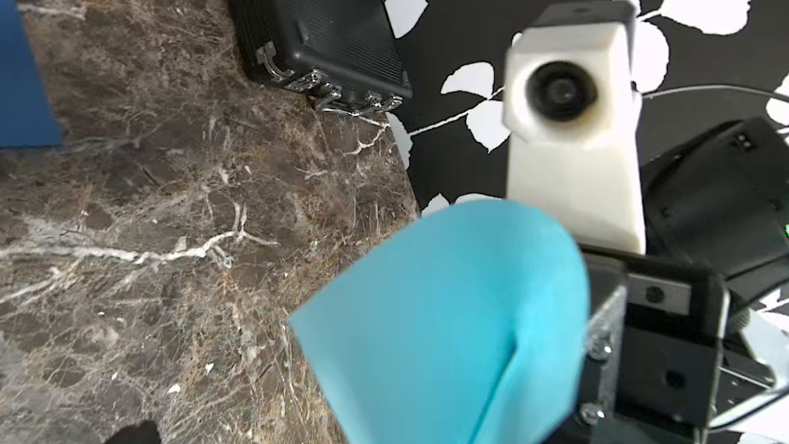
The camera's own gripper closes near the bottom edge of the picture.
Query: What lateral offset do the fingertips have to make up to be aligned with the black case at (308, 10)?
Result: Left 7.2 centimeters.
